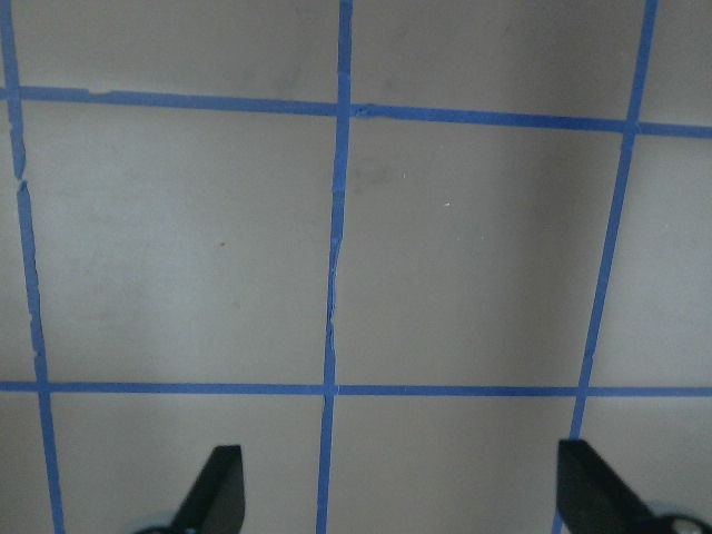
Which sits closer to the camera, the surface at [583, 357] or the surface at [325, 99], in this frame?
The surface at [325, 99].
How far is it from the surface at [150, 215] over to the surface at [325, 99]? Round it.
17 centimetres.
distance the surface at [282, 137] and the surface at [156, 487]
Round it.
34 centimetres.
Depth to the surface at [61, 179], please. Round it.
40 centimetres.
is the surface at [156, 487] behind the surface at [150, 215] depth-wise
Yep.
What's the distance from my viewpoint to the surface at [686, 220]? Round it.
45 centimetres.
